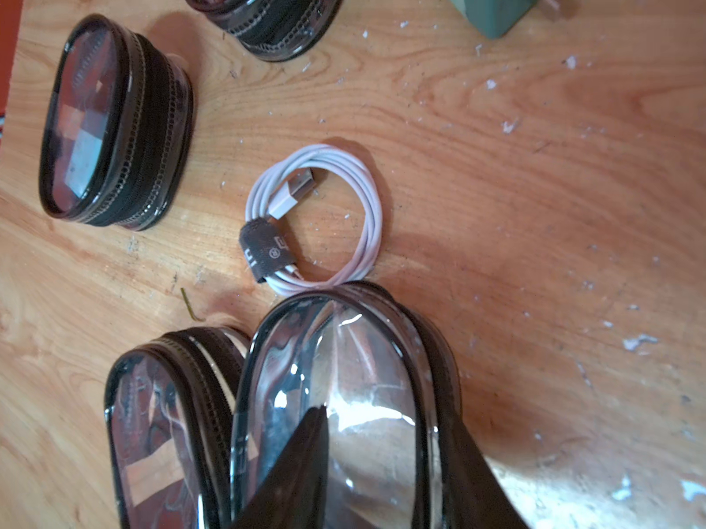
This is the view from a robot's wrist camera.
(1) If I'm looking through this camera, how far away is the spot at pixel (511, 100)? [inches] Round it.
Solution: 4
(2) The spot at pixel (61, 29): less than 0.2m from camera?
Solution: no
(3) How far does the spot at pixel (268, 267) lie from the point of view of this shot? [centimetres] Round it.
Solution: 14
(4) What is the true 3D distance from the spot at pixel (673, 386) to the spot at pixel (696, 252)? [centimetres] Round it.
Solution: 4
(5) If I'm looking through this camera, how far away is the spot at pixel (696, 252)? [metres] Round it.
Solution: 0.08
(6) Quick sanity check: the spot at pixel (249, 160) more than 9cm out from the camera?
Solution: yes
